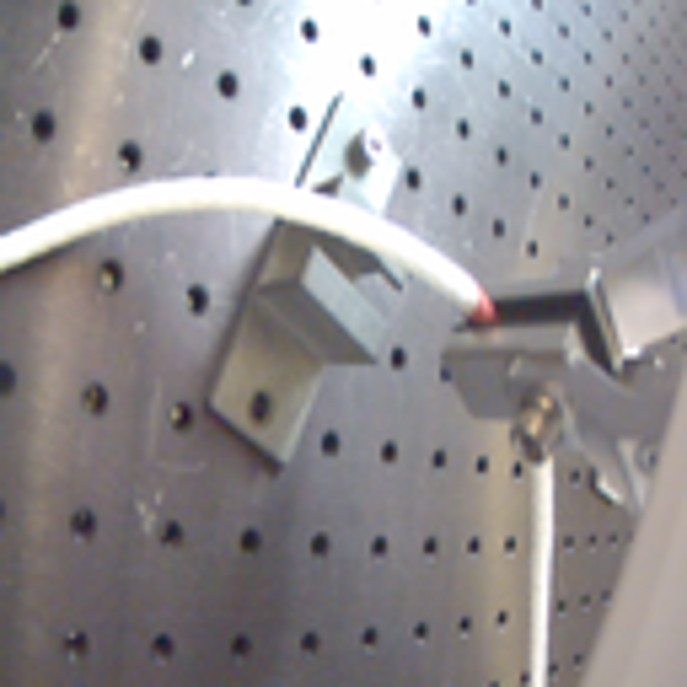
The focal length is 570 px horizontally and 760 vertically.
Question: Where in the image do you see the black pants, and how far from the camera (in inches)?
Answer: I'd need a view that shows the black pants, and this one doesn't.

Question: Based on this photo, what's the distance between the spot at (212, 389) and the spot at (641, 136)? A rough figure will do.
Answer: roughly 12 in

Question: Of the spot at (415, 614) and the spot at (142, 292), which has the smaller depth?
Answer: the spot at (142, 292)

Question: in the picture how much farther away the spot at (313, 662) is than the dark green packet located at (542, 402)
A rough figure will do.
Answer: This photo doesn't show any dark green packet.

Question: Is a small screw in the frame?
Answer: yep

